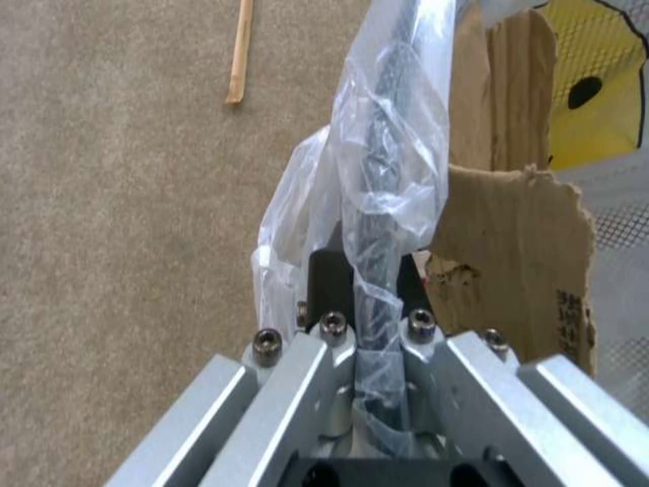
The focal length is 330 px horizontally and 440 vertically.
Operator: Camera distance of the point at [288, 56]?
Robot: From the lens, the point at [288, 56] is about 51.1 centimetres away.
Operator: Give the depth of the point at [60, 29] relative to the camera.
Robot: The point at [60, 29] lies at roughly 46.8 centimetres from the camera.
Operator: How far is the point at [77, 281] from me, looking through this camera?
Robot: From the lens, the point at [77, 281] is about 36.3 centimetres away.
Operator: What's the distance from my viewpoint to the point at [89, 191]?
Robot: The camera depth at the point at [89, 191] is 39.8 centimetres.
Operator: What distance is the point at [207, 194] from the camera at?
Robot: The depth of the point at [207, 194] is 41.8 centimetres.
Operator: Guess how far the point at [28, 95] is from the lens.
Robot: In camera coordinates, the point at [28, 95] has a depth of 42.8 centimetres.
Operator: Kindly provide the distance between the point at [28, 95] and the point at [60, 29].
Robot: The point at [60, 29] lies at a distance from the point at [28, 95] of about 9.4 centimetres.
